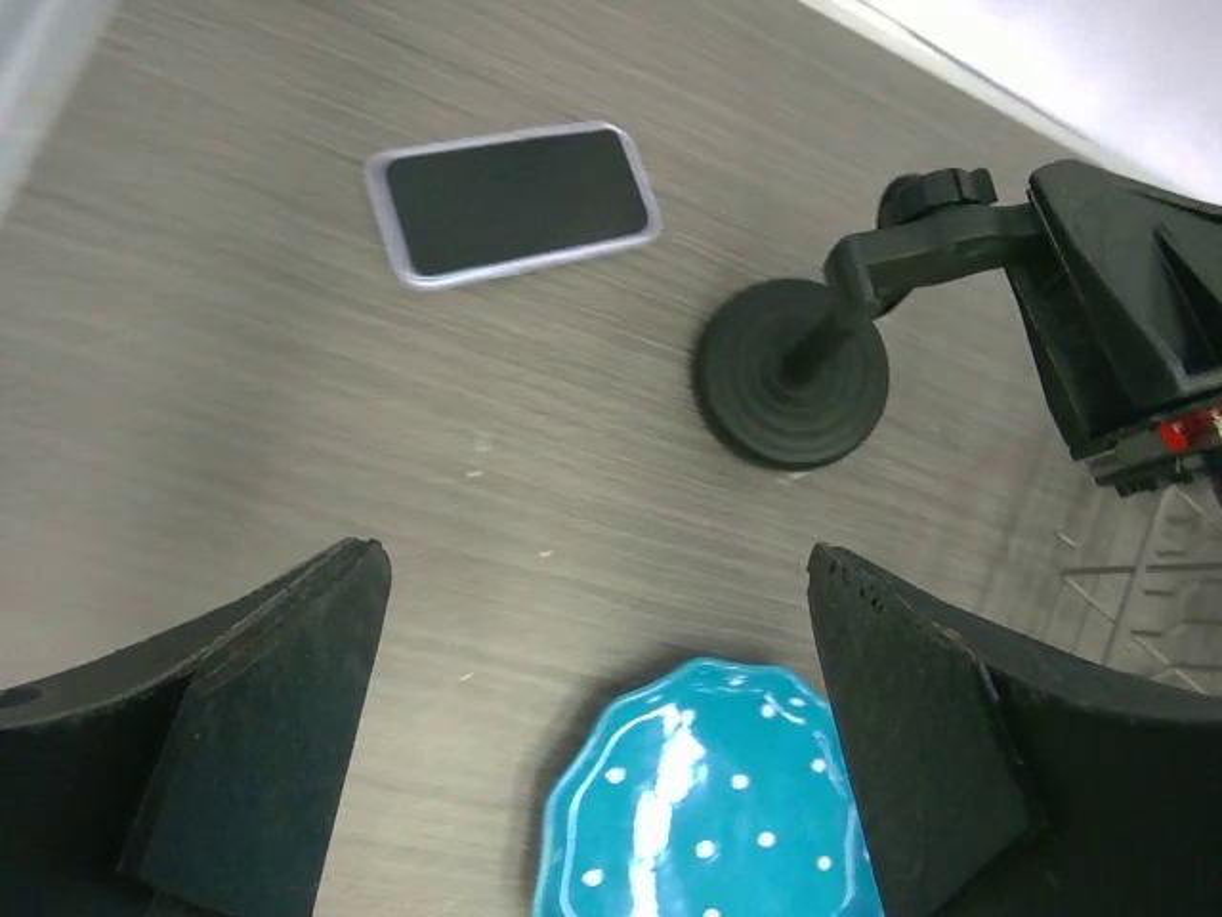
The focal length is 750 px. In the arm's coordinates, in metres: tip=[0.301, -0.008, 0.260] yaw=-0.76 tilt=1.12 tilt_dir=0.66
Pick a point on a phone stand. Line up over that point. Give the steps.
Phone stand: at (1110, 258)
Spot straight below the gripper: (452, 600)
Error right in the image ≈ 0.153 m
Error up in the image ≈ 0.089 m
Image right, in the arm's axes = (cos(yaw), sin(yaw)) = (cos(-0.76), sin(-0.76)) = (0.725, -0.689)
Image up, in the arm's axes = (-sin(yaw), cos(yaw)) = (0.689, 0.725)
Move = error right × image right + error up × image up = 0.153 × (0.725, -0.689) + 0.089 × (0.689, 0.725) = (0.172, -0.041) m
New position = tip + move = (0.301, -0.008) + (0.172, -0.041) = (0.473, -0.049) m
Length of the move = √(0.172² + (-0.041)²) = 0.177 m
Lined up to begin with (within 0.02 m)? 0.177 ≥ 0.02, so no
